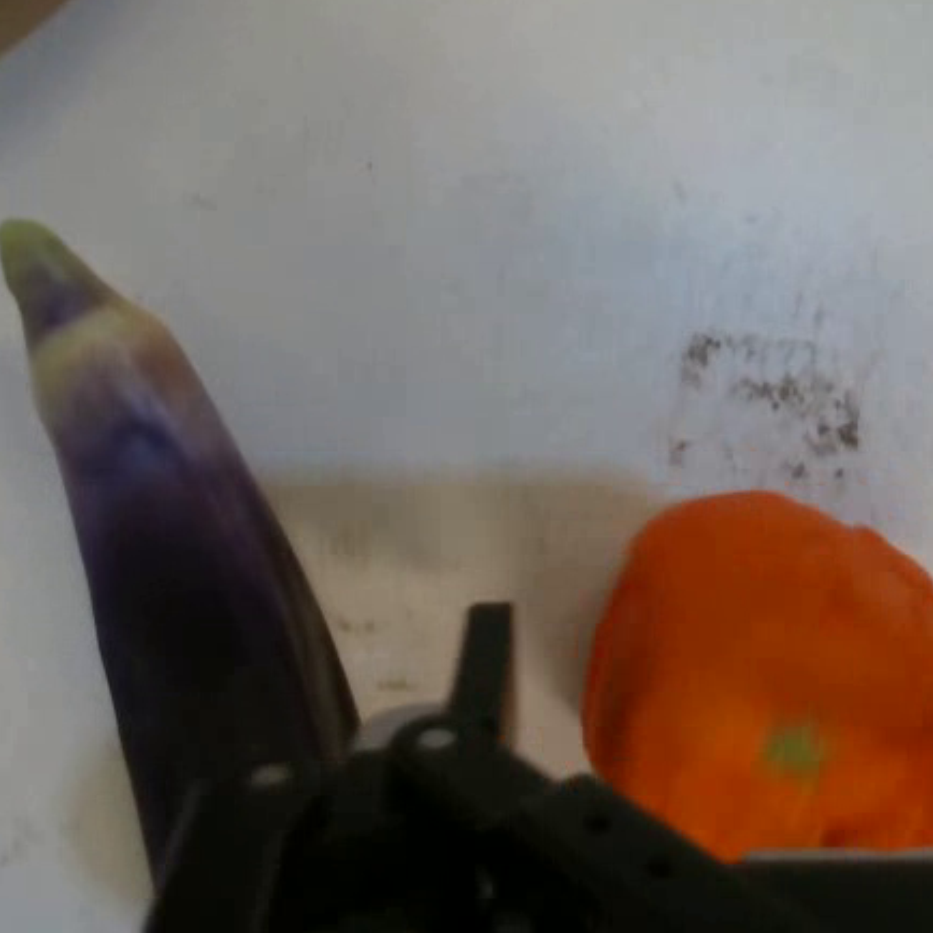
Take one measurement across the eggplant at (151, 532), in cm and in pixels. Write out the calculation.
Real span ≈ 2.9 cm
Opposite edges: (80, 550), (266, 504)
Apparent span = √((266 − 80)² + (550 − 504)²) = 192 px
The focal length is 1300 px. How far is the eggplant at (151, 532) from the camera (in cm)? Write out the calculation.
Depth = focal length × real span / apparent span = 1300 × 2.9 / 192 = 19.6 cm
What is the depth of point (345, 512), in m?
0.232
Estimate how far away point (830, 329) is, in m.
0.233
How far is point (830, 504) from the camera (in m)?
0.233
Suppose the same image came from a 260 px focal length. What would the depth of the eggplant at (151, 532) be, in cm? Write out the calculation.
Depth = focal length × real span / apparent span = 260 × 2.9 / 192 = 3.9 cm
